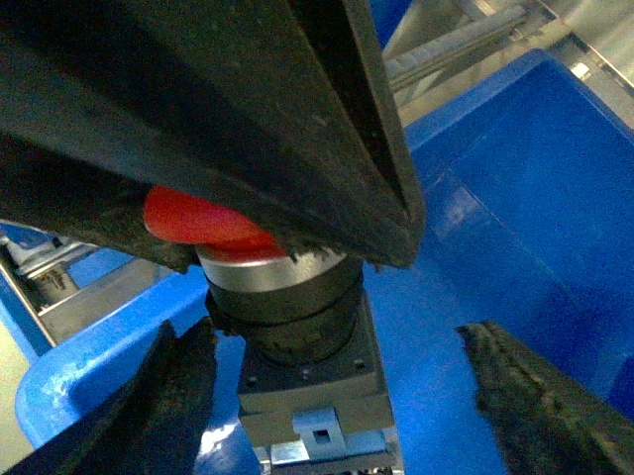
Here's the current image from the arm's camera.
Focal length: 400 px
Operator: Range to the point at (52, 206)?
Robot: 64 mm
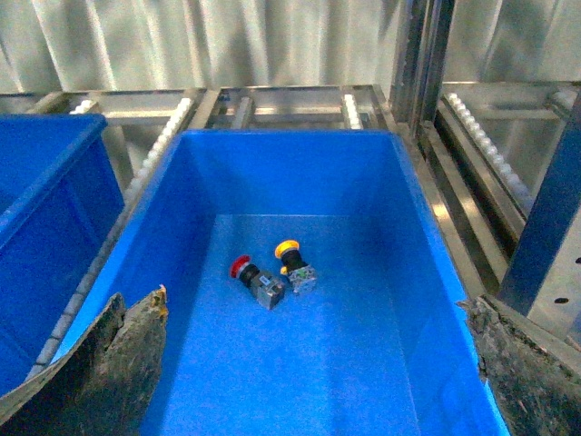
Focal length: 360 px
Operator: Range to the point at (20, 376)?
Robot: 429 mm
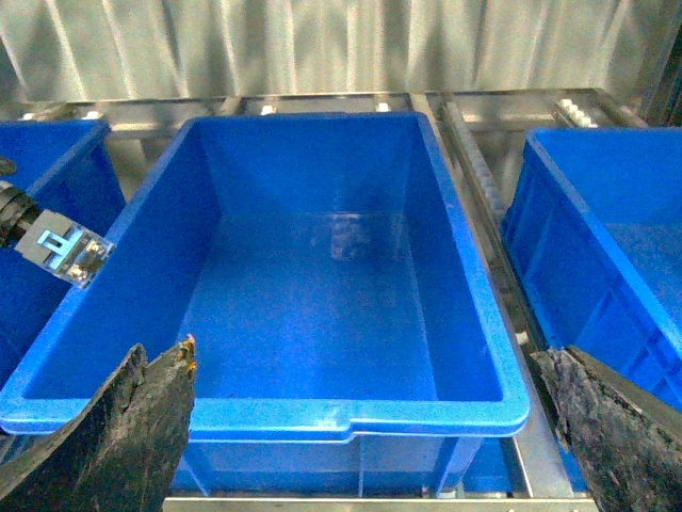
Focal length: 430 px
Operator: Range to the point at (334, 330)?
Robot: 552 mm
